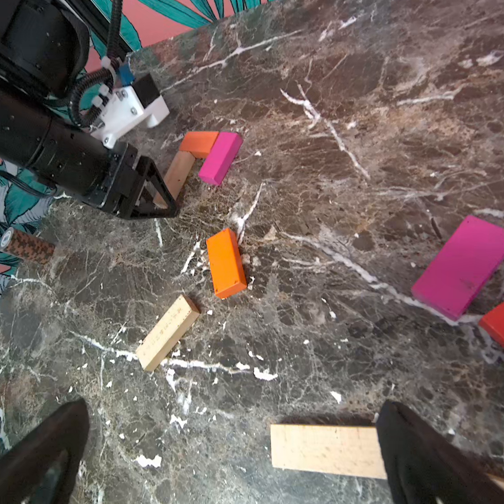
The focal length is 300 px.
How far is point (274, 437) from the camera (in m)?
0.210
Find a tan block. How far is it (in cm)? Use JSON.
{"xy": [323, 451], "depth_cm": 19.2}
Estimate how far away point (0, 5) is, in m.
0.219
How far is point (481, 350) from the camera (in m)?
0.180
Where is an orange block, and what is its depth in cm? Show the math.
Position in the image: (225, 263)
Opposite edges: (218, 232), (233, 294)
Size in pixels = √((233 − 218)² + (294 − 232)²) = 64 px
True size ≈ 6.3 cm
Depth = focal length × true size ÷ size in pixels = 300 × 6.3 ÷ 64 = 29.5 cm
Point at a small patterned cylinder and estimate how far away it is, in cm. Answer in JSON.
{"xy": [25, 247], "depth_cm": 47.9}
